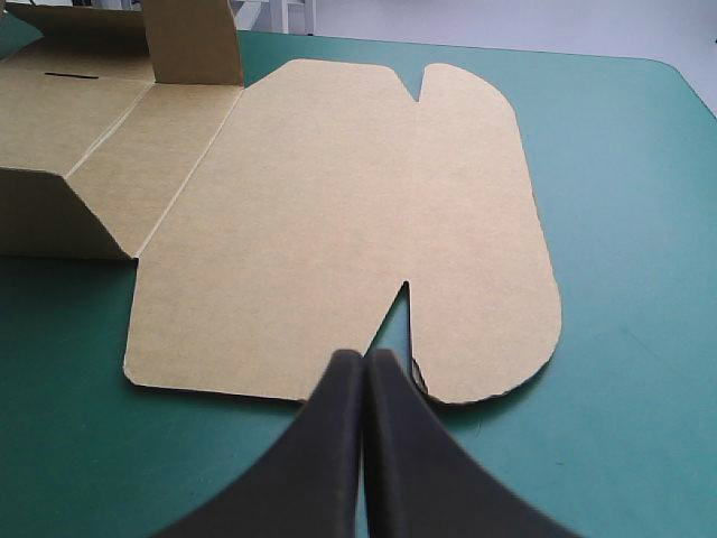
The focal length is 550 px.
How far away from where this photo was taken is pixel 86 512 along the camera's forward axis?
25.2 cm

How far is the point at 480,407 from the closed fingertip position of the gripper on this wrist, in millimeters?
198

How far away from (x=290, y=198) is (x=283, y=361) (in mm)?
162

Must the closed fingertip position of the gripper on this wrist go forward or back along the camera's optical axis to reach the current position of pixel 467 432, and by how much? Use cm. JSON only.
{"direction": "forward", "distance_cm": 16.7}

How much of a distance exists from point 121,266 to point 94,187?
98mm

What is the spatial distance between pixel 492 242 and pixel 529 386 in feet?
0.412

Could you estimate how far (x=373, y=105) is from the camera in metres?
0.569

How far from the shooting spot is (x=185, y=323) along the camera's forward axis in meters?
0.336

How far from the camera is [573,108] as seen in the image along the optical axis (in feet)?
1.902

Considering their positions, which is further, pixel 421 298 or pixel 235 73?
pixel 235 73

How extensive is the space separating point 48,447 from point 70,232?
5.22 inches

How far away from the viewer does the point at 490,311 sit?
0.353 metres

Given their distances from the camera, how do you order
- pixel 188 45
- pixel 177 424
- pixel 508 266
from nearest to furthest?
pixel 177 424
pixel 508 266
pixel 188 45

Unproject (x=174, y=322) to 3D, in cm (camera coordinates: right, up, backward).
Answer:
(-11.1, -4.8, -33.6)

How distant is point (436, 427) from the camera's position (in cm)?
8.7

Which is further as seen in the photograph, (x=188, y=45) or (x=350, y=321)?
(x=188, y=45)

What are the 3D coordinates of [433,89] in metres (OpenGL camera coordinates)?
(0.082, 0.167, -0.602)

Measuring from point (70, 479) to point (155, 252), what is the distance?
0.159m

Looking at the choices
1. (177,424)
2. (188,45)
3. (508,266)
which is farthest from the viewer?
(188,45)

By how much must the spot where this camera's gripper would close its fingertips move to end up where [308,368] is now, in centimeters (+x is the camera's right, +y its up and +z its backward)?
(-2.9, -3.9, -19.1)

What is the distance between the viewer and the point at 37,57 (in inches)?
24.10

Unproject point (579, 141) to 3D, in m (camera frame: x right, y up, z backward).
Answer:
(0.210, 0.096, -0.527)

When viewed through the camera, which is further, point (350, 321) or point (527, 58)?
point (527, 58)

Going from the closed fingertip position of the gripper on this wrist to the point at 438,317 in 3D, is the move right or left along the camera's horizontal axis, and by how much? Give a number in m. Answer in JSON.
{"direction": "right", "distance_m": 0.049}

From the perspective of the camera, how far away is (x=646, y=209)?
447 millimetres

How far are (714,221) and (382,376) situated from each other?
434mm

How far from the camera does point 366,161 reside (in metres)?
0.490
